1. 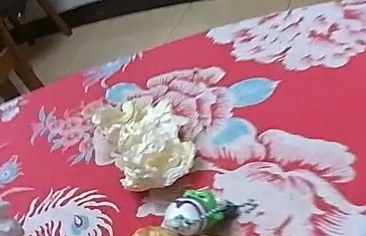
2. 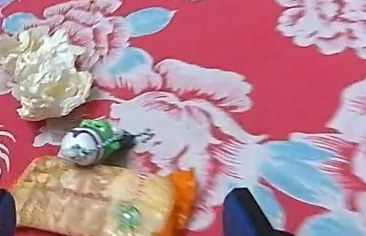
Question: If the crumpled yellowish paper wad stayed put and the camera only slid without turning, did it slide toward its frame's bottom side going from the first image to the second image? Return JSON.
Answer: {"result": "yes"}

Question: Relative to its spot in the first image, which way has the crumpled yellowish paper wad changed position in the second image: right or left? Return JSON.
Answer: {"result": "left"}

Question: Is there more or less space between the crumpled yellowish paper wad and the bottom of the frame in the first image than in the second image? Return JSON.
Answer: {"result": "less"}

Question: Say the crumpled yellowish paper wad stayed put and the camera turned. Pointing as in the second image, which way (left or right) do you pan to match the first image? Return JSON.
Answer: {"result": "left"}

